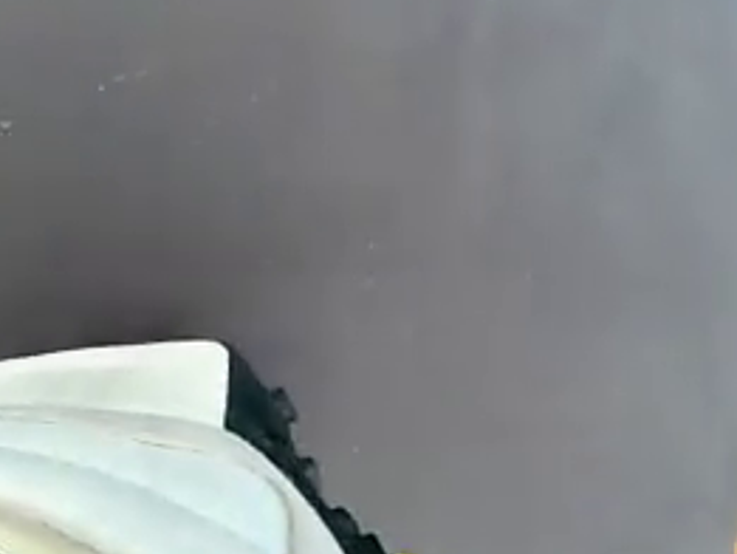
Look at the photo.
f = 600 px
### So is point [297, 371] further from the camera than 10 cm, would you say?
Yes

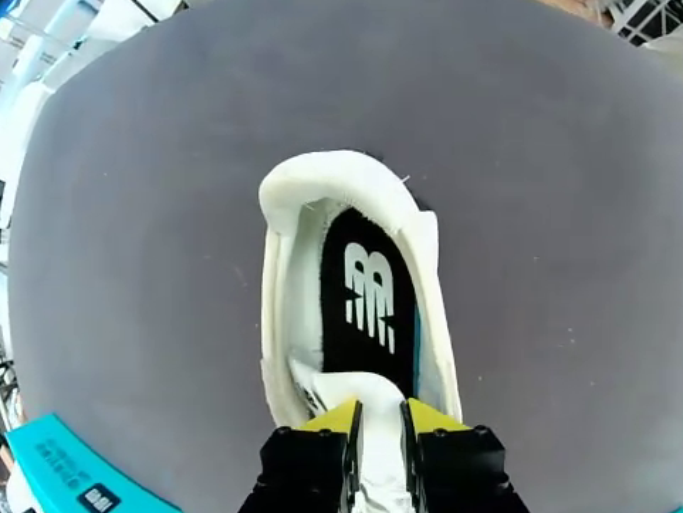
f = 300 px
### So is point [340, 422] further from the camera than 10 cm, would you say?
No

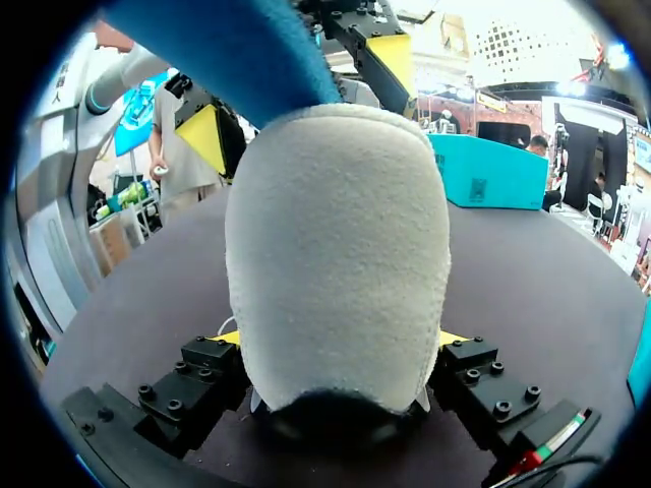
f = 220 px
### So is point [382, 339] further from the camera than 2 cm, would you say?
Yes

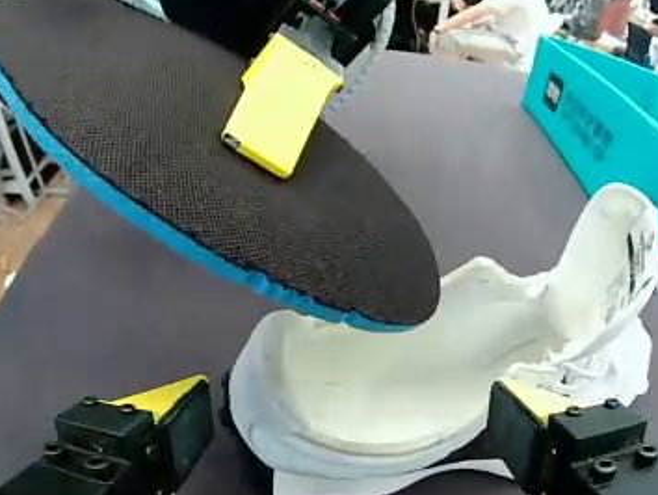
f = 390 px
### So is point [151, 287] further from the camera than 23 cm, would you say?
Yes

